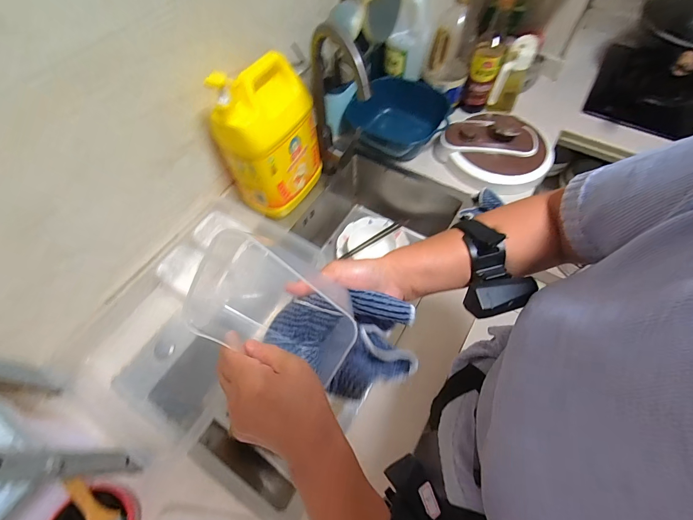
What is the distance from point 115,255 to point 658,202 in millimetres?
702

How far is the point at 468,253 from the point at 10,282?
62.2cm

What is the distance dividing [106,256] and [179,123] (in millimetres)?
264

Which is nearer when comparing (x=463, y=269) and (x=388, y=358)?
(x=388, y=358)

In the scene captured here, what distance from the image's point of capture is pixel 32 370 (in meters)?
0.518

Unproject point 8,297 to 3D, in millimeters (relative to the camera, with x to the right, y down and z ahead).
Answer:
(-487, 54, 468)

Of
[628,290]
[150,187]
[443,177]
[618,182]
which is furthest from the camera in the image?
[443,177]

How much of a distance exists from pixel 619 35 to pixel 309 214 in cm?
117.2

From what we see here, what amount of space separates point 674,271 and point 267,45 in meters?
0.739

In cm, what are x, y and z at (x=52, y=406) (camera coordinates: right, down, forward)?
(-51.1, 25.5, 56.6)

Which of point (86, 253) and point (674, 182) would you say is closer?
point (674, 182)

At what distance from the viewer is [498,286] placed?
1.073 feet

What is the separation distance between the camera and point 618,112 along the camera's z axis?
91.4 cm

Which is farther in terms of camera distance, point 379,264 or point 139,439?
point 139,439

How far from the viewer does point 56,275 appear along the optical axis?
50.7cm

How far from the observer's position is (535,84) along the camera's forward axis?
0.960 metres

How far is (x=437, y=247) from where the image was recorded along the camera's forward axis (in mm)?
348

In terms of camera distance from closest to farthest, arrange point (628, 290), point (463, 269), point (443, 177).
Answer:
point (628, 290) < point (463, 269) < point (443, 177)

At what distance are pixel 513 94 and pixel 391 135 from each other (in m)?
0.357

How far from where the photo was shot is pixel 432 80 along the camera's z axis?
870mm

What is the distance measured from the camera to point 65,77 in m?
0.412

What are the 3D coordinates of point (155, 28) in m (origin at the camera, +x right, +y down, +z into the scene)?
(-0.280, -0.341, 0.478)

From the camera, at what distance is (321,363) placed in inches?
12.68
